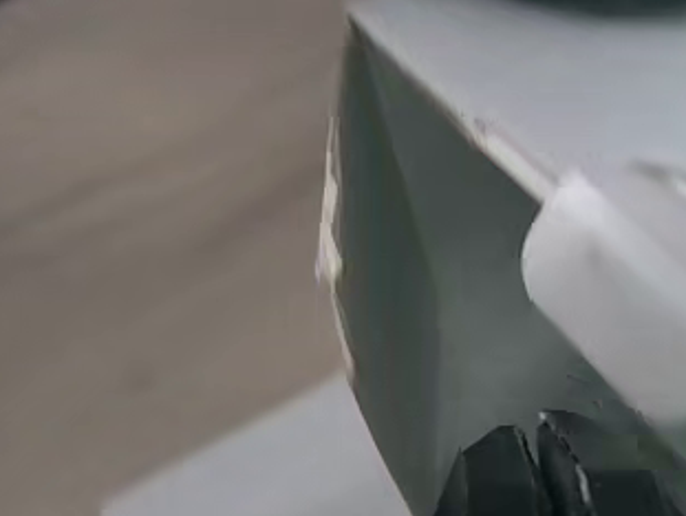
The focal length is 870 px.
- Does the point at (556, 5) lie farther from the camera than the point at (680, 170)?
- yes
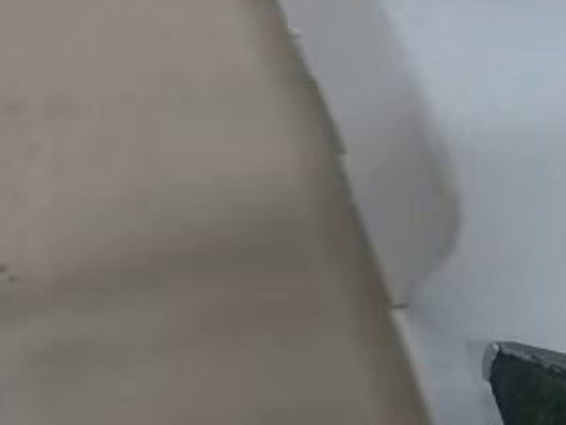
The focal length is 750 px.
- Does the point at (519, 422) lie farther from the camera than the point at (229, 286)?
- no
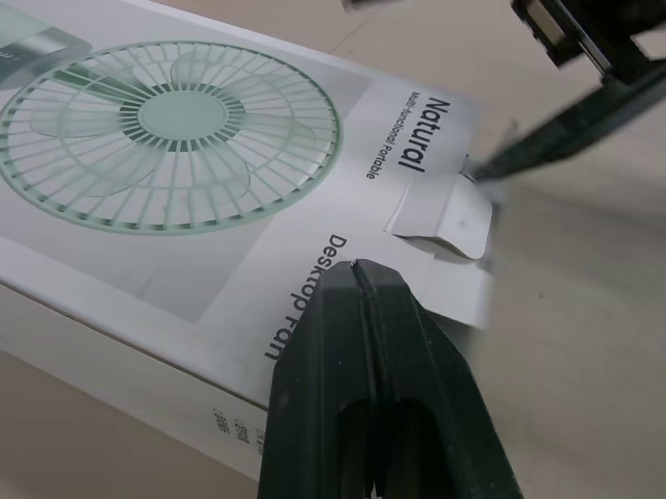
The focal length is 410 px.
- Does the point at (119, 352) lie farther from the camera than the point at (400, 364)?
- yes
